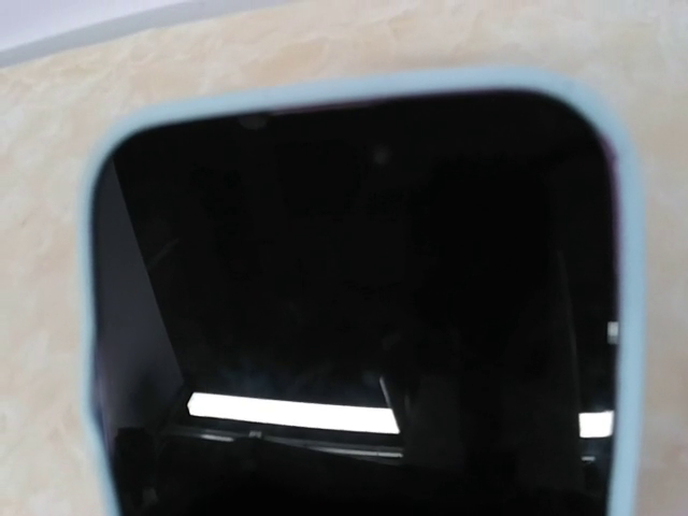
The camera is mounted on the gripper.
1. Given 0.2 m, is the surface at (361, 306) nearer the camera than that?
yes
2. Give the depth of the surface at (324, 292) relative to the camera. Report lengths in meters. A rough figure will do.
0.14
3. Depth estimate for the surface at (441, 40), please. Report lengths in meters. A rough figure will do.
0.17
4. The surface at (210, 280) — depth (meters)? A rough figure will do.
0.15
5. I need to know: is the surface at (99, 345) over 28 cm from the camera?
no
